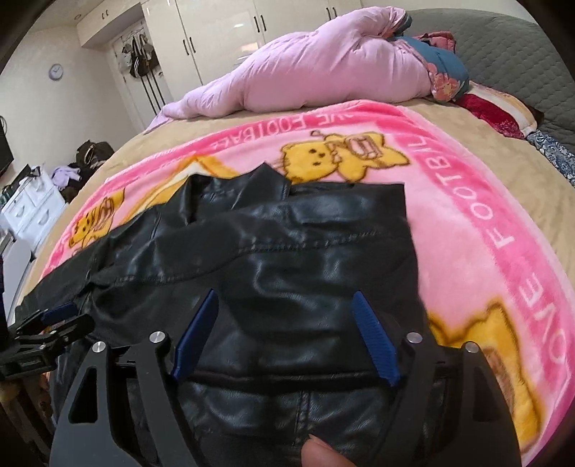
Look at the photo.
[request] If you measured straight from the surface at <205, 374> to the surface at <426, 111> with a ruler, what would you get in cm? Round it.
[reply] 83
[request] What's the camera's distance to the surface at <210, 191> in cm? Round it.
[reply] 33
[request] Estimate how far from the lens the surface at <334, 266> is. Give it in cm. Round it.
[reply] 17
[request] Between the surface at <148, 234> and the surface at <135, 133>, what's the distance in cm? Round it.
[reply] 358
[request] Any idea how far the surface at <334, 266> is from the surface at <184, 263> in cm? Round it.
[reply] 16
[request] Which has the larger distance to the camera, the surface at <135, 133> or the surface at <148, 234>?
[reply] surface at <135, 133>
